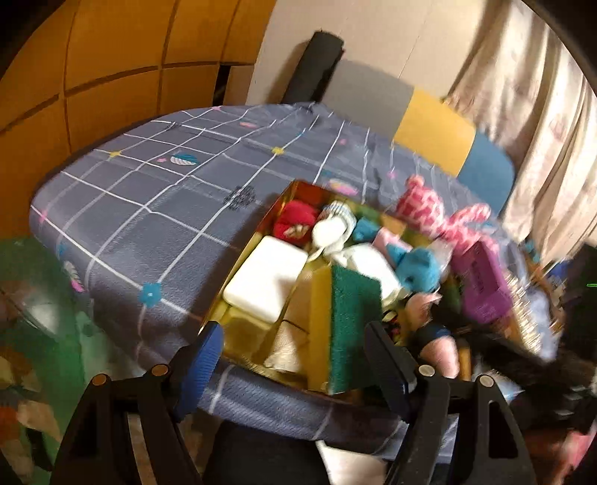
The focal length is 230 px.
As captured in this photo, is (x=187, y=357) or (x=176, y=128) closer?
(x=187, y=357)

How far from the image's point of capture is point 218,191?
1.107ft

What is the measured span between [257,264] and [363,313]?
11.8 cm

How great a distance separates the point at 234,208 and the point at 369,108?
90.3 centimetres

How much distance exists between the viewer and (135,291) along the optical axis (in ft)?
0.654

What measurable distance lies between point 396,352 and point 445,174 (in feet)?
3.378

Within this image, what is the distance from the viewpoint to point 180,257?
24.0cm

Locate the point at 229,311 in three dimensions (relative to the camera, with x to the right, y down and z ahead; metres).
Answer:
(-0.063, 0.050, 0.216)

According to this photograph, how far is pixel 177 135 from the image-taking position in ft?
1.448

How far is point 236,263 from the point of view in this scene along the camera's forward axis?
20.8 cm

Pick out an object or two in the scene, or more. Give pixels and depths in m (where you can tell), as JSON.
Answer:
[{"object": "gold box", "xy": [239, 257]}, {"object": "checked tablecloth", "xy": [149, 194], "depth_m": 0.291}]

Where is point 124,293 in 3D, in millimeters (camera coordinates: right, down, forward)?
(-182, 35, 197)

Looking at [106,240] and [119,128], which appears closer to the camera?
[106,240]

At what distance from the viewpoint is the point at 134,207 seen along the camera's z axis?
266mm

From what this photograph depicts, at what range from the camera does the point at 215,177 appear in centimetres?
35.8

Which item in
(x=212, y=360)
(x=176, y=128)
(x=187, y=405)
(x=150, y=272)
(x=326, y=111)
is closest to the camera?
(x=187, y=405)

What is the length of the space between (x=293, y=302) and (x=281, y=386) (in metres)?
0.081

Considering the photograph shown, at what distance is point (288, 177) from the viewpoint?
1.376ft
